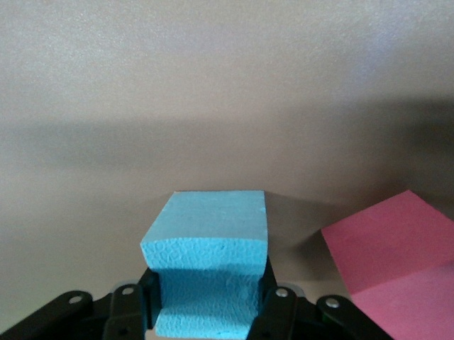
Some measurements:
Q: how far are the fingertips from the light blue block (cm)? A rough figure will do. 5 cm
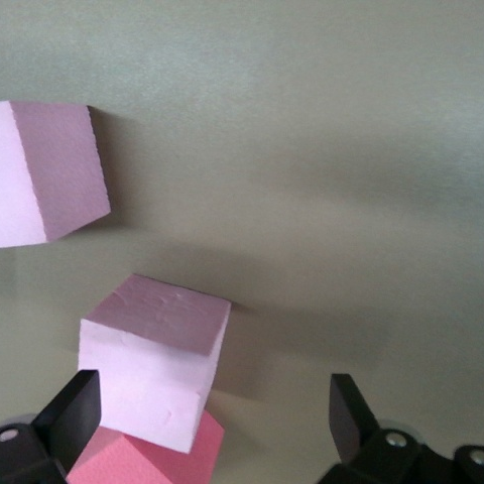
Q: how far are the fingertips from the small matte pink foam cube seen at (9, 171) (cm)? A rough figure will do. 13 cm
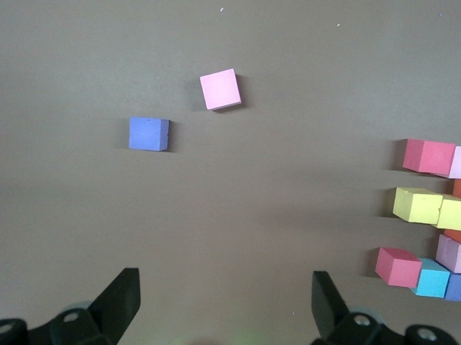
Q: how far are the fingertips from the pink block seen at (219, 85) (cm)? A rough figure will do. 43 cm
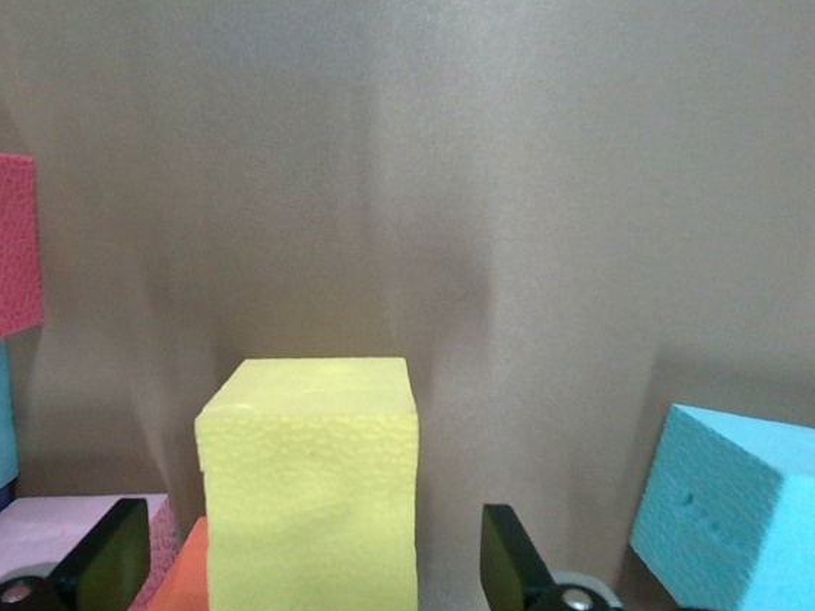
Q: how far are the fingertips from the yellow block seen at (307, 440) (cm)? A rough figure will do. 3 cm
